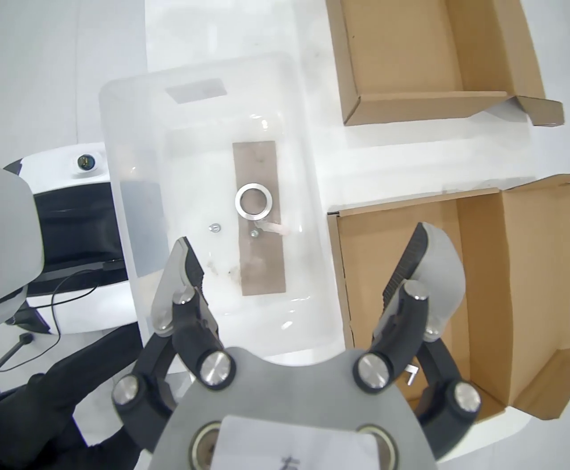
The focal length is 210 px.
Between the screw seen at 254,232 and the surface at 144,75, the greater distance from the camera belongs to the screw seen at 254,232.
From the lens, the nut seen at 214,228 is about 11.6 inches away.
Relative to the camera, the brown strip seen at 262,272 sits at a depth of 12.0 inches.
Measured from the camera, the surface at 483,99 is 10.3 inches away.
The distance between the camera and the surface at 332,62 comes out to 11.9 inches.
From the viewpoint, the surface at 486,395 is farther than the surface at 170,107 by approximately 1.6 inches.
